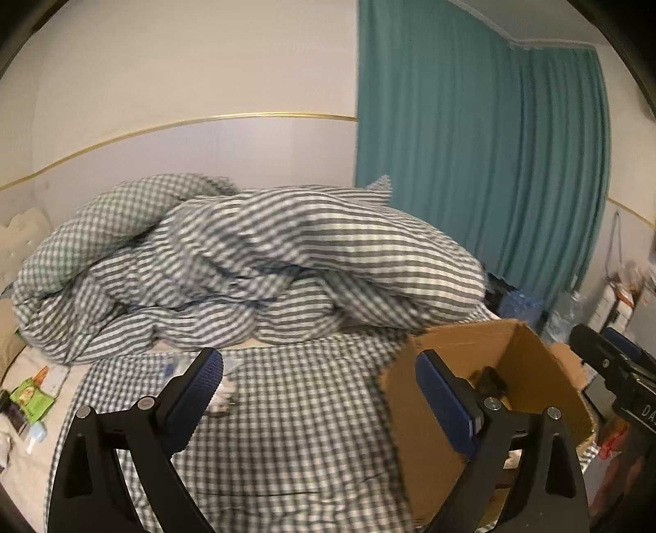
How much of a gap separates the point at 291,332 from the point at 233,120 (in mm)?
1083

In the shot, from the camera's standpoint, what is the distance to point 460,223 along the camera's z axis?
1.772 meters

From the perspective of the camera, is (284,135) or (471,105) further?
(471,105)

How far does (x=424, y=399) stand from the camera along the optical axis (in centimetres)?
28.3

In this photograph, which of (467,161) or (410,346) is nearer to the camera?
(410,346)

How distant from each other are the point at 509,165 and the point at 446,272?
2.073m

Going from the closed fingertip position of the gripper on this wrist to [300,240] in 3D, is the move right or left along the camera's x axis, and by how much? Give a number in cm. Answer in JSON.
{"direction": "left", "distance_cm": 3.2}

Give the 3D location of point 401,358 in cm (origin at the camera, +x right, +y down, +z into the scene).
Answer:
(13.1, 12.2, 37.3)

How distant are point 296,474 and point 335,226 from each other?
15.59 inches

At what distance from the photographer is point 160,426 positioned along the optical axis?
2.39 inches

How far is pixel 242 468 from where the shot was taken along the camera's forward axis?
0.296m

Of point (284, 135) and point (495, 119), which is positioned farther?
point (495, 119)

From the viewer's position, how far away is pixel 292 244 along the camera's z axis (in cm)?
45.2

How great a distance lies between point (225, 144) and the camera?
3.505 ft

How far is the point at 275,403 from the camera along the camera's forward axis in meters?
0.419

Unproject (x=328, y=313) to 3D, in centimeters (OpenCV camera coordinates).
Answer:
(2.1, 7.0, 54.6)

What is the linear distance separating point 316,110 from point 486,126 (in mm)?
1367

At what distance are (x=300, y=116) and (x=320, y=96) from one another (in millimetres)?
162

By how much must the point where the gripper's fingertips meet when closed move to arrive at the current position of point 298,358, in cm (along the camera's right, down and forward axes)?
(-4.1, 12.6, 38.0)

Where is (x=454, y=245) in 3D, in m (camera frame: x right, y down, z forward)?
(0.293, -0.076, 0.488)

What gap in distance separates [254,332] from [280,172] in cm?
93.7

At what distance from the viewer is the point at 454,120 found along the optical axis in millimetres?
1310

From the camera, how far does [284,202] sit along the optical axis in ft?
1.357

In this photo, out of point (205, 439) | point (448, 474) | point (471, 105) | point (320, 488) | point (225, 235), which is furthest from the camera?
point (471, 105)

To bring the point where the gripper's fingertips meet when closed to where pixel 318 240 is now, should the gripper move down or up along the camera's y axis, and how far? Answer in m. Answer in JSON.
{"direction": "up", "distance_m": 0.104}

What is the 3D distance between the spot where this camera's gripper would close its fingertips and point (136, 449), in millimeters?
100

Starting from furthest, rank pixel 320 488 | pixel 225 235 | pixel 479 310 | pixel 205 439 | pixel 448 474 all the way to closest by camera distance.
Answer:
1. pixel 479 310
2. pixel 225 235
3. pixel 205 439
4. pixel 320 488
5. pixel 448 474
